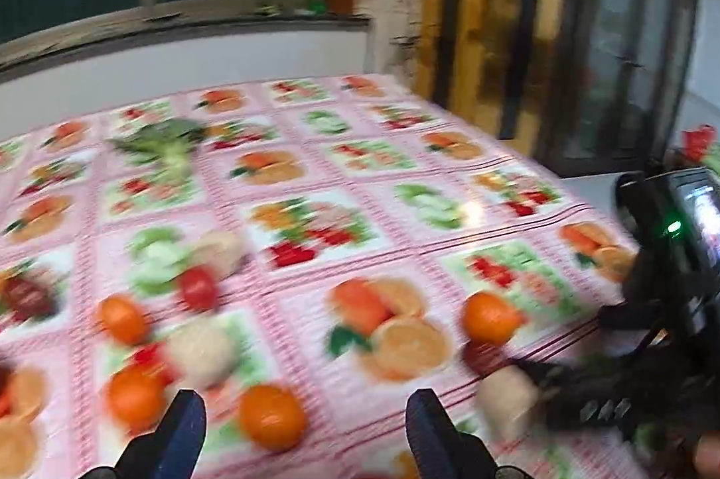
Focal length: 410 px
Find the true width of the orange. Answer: About 35 mm, judging by the image.
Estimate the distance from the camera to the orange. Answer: Approximately 176 mm.
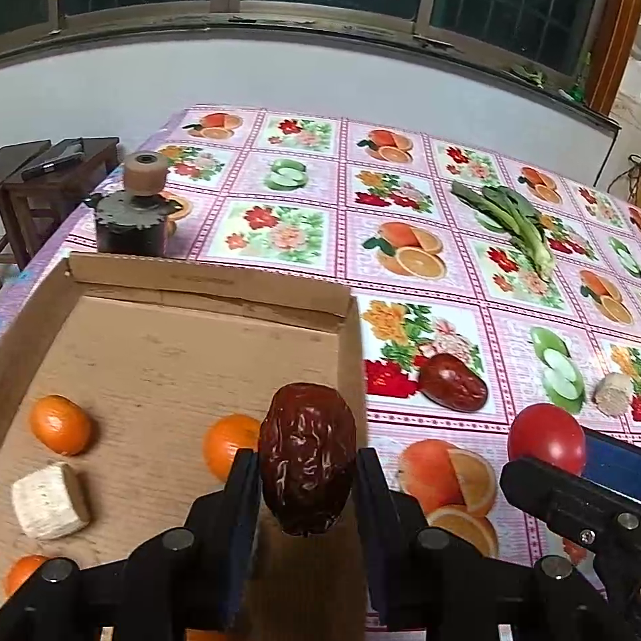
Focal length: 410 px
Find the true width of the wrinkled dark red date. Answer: About 27 mm, judging by the image.
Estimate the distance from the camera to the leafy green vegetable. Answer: Approximately 410 mm.
